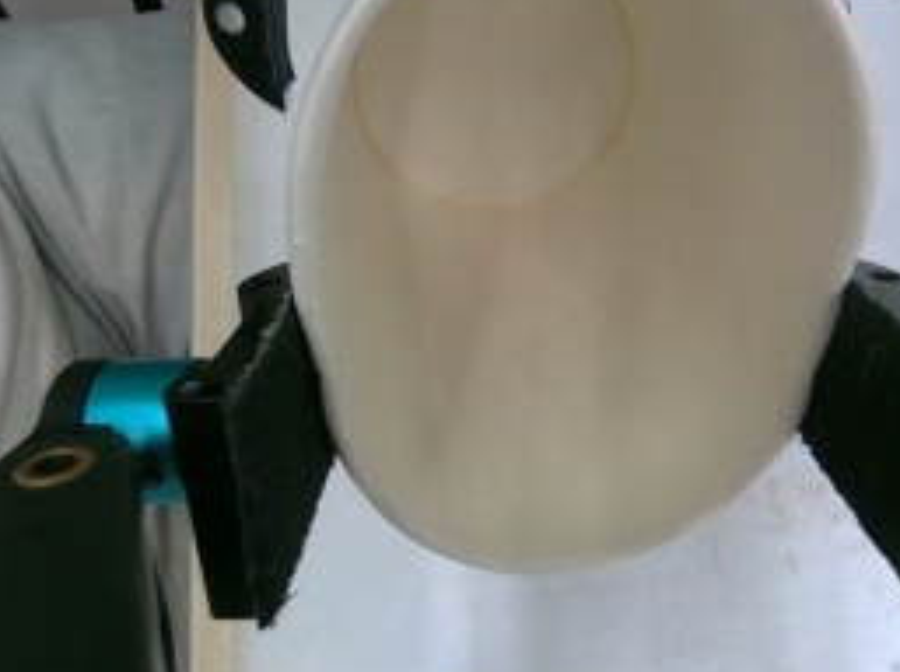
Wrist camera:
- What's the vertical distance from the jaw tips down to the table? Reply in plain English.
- The drop is 12.3 cm.
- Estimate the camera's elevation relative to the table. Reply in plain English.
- The camera is at 23.3 cm.
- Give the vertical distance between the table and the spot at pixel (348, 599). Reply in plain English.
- Its height is 0.0 cm.
